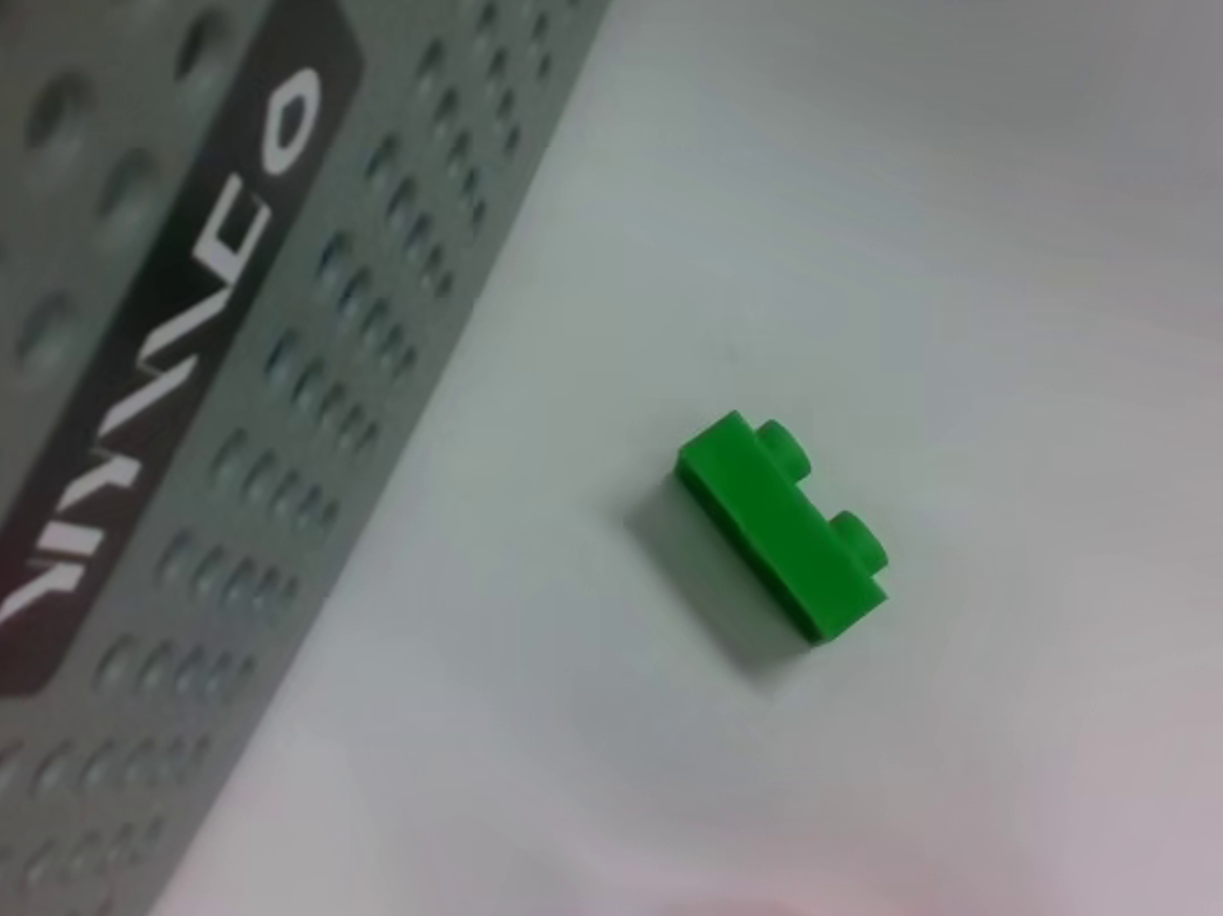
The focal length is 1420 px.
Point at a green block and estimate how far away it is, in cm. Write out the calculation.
Location: (741, 469)
Edges: (711, 427), (863, 615)
Apparent span = sqrt((863 - 711)**2 + (615 - 427)**2) = 242 px
Actual span ~ 3.1 cm
Depth = focal length * actual span / apparent span = 1420 * 3.1 / 242 = 18.2 cm
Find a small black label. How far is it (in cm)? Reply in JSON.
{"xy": [17, 619], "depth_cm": 10.3}
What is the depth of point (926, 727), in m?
0.19
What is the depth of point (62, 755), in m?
0.13
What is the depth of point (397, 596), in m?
0.20
